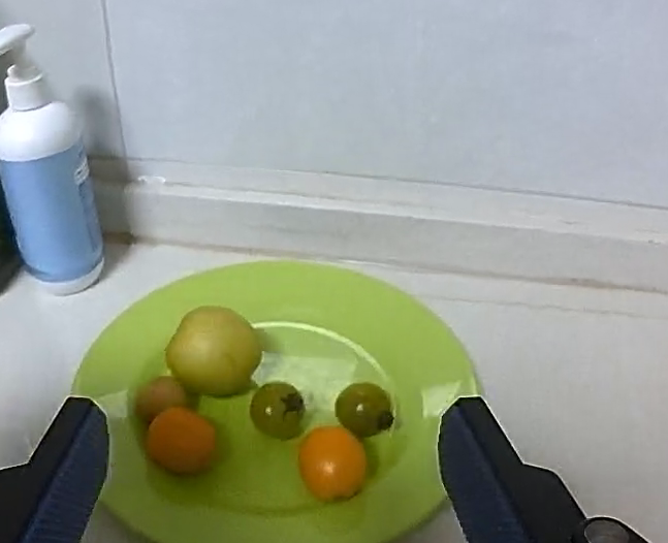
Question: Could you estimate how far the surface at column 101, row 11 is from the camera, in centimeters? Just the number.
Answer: 38.3

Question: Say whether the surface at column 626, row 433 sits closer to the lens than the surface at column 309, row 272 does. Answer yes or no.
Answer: yes

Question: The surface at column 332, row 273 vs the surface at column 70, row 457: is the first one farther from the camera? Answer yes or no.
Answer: yes

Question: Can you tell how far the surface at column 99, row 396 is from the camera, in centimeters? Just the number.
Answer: 32.9

